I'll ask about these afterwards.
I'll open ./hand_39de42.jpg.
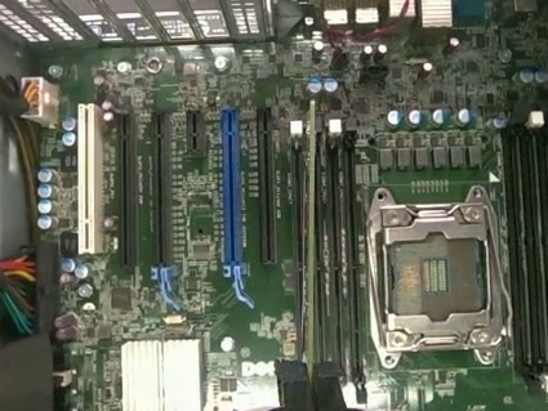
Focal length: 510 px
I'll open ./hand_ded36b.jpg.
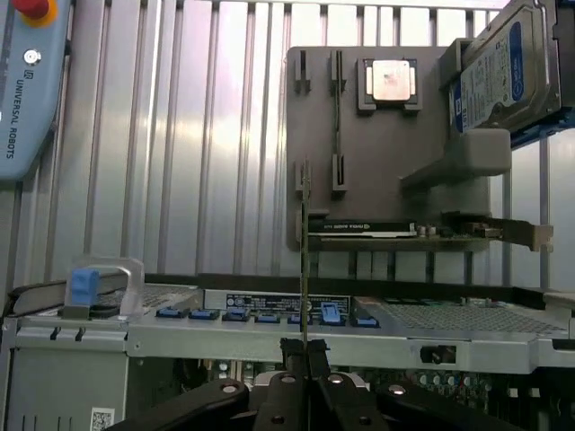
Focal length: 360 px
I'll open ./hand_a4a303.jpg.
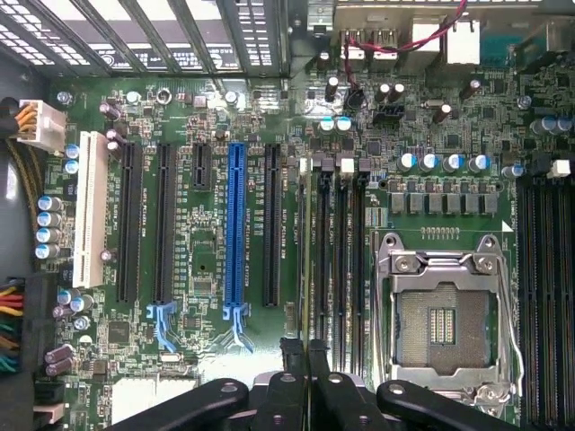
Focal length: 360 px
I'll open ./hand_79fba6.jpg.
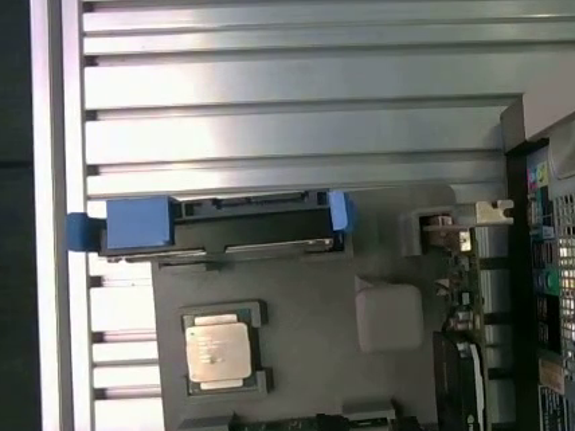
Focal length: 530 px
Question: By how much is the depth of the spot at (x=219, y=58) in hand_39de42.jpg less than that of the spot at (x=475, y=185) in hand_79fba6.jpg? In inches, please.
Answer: 2.8 in.

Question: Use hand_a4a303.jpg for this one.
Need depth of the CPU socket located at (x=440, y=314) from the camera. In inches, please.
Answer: 7.7 in.

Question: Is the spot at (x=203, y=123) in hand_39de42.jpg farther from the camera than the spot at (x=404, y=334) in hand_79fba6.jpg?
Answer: Yes.

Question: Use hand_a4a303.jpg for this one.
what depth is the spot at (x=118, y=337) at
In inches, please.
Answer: 7.9 in.

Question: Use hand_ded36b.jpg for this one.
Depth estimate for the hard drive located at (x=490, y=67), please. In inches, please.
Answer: 11.4 in.

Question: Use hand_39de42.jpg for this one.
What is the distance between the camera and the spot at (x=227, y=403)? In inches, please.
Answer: 11.7 in.

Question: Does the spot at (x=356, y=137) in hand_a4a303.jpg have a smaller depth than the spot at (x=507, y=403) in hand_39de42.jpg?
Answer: Yes.

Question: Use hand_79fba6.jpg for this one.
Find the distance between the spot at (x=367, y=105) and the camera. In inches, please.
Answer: 15.2 in.

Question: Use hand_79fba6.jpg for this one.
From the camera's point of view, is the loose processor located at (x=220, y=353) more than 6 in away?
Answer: Yes.

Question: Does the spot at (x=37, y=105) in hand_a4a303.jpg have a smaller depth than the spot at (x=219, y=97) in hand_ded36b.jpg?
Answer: Yes.

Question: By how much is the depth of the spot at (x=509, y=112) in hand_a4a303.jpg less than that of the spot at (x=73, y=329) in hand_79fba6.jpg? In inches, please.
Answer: 7.3 in.

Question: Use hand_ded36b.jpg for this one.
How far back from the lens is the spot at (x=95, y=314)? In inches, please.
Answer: 8.2 in.

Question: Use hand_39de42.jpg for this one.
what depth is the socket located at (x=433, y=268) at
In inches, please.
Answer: 11.5 in.

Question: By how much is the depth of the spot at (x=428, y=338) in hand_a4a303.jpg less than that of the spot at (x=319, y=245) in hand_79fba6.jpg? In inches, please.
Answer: 2.2 in.

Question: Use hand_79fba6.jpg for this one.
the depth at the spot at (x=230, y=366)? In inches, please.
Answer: 14.1 in.

